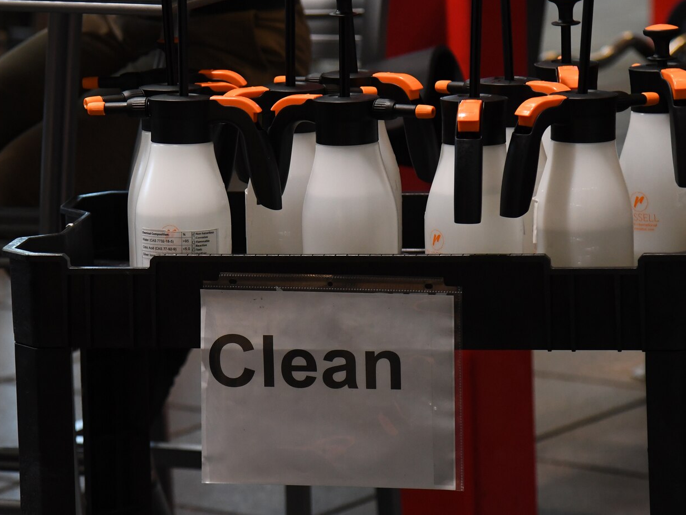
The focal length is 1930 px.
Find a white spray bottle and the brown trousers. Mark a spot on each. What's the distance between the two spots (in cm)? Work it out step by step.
White spray bottle: pixel (665, 156), depth ~ 204.2 cm
Brown trousers: pixel (95, 137), depth ~ 303.2 cm
Offset across the image ~ 69.2 cm
Depth offset = 303.2 - 204.2 = 99.0 cm
Distance = sqrt(offset across the image**2 + depth offset**2) = sqrt(69.2**2 + 99.0**2) = 120.8 cm
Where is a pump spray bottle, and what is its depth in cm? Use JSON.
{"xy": [574, 159], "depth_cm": 195.7}
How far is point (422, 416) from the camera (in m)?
1.943
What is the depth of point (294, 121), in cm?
204.0
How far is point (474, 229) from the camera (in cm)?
197.2
